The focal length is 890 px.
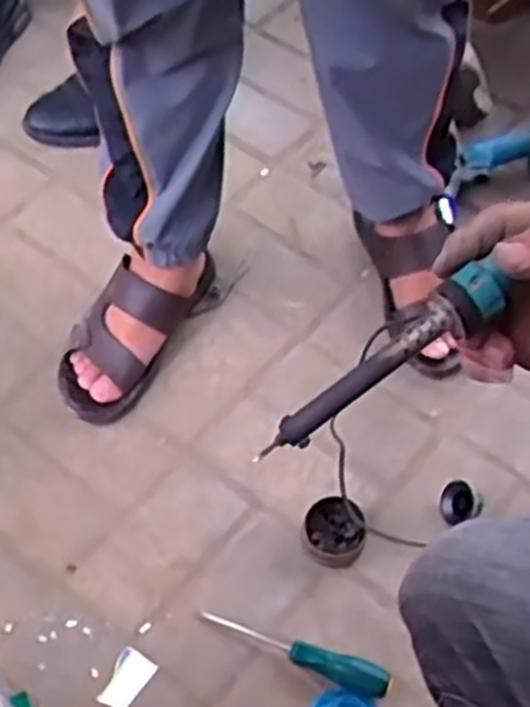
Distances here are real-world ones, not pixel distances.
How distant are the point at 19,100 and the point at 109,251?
314 mm

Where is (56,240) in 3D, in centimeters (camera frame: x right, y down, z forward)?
(-25.7, -13.7, 111.4)

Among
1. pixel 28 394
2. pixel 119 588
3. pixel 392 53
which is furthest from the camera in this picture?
pixel 28 394

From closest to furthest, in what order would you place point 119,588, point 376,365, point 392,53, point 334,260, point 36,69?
point 376,365
point 392,53
point 119,588
point 334,260
point 36,69

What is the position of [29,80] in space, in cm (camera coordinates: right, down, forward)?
(-32.6, -37.4, 127.7)

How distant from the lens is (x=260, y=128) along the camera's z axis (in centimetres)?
124.2

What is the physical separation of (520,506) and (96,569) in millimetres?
444

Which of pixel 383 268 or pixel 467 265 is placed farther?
pixel 383 268

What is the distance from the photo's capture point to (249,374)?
102.3 centimetres

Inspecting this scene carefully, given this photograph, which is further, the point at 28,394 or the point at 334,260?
the point at 334,260

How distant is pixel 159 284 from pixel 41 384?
176 millimetres

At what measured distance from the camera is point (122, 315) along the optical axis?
0.99 metres

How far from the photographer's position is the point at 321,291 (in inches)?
43.30

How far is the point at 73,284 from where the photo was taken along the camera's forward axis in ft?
3.56

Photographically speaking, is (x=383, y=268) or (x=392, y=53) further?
(x=383, y=268)

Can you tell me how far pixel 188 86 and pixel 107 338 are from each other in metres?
0.28

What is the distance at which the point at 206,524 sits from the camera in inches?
35.97

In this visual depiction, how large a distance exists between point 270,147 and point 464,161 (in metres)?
0.26

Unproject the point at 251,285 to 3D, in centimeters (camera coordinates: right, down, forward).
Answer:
(-1.7, -8.0, 109.3)

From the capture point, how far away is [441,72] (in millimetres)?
824

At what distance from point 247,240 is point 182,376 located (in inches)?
8.07

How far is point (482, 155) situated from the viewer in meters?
1.16

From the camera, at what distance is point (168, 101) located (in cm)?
84.7
